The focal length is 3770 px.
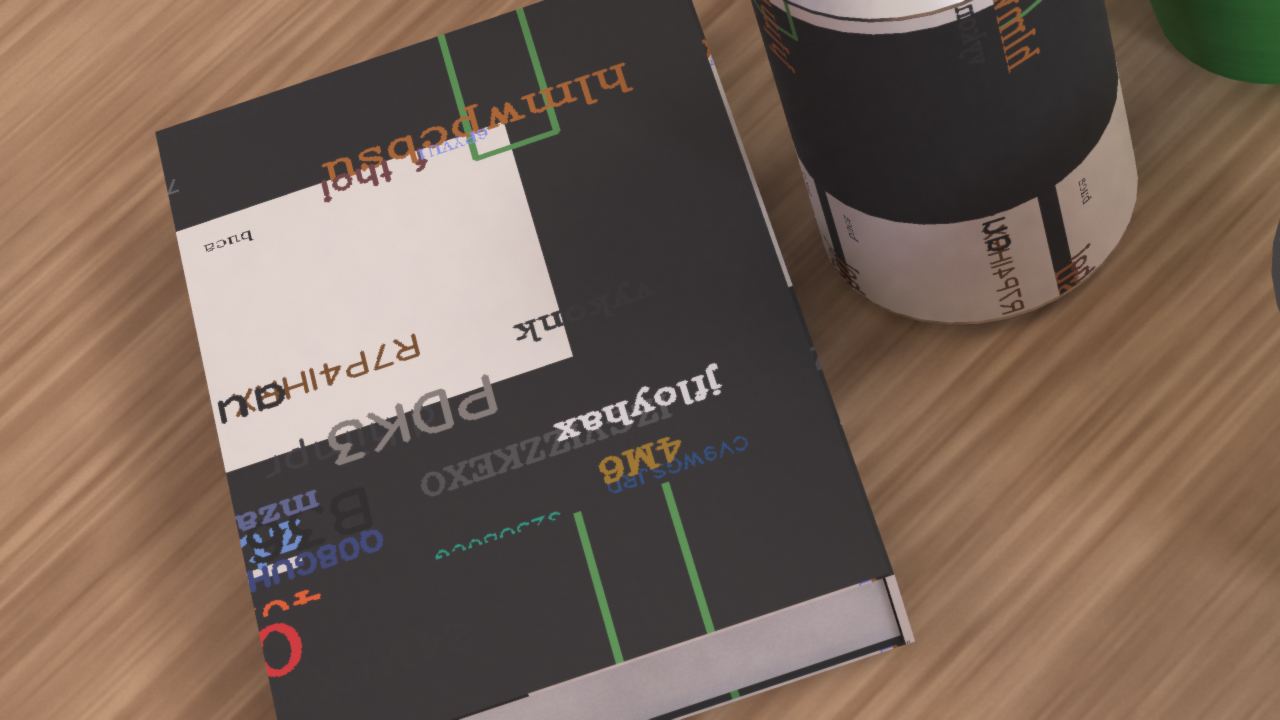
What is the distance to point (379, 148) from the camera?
0.89 m

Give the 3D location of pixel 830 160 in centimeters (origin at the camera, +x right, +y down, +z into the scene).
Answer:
(4.1, -4.3, 82.0)

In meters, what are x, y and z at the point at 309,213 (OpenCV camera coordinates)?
(-0.078, -0.034, 0.884)

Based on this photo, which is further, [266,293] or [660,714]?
[266,293]

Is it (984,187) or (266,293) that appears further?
(266,293)

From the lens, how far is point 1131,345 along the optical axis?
2.753 feet

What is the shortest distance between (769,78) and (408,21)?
3.94 inches

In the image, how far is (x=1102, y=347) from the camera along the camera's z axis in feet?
2.76

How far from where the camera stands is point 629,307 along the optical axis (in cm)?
84.4

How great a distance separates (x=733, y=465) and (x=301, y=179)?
0.475 ft

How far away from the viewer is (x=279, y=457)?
33.09 inches

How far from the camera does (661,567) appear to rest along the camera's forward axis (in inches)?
31.41

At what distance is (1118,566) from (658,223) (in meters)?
0.14

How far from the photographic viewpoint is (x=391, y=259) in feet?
2.85

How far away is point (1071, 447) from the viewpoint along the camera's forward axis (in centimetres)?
82.6

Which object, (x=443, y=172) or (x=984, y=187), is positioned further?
(x=443, y=172)

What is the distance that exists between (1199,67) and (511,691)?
0.23 metres

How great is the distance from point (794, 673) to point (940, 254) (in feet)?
0.33

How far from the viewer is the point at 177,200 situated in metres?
0.90

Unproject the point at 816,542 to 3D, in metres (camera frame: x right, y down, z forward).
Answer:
(0.037, 0.038, 0.793)

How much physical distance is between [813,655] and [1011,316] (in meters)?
0.10
